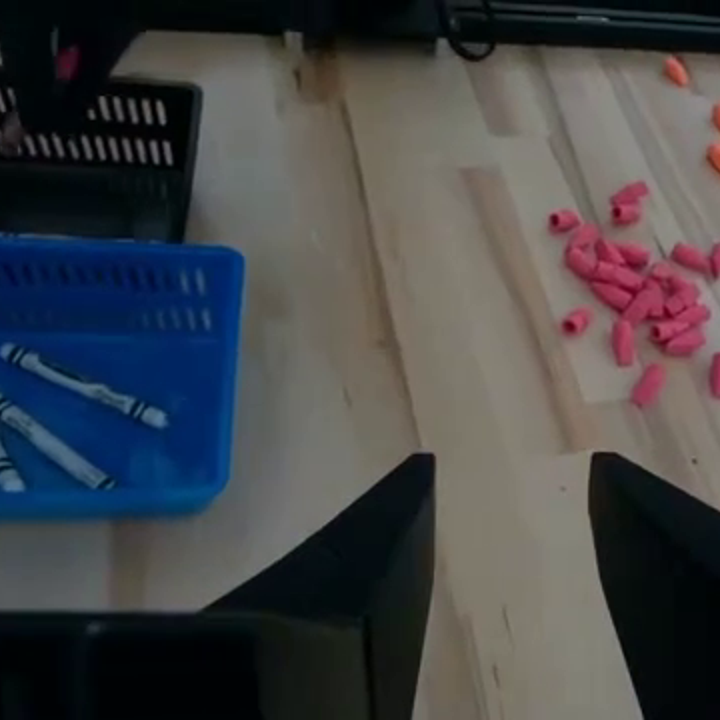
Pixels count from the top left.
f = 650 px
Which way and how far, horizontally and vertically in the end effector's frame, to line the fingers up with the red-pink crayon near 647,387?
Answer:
0.093m to the right and 0.082m down
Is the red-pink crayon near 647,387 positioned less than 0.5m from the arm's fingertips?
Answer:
Yes
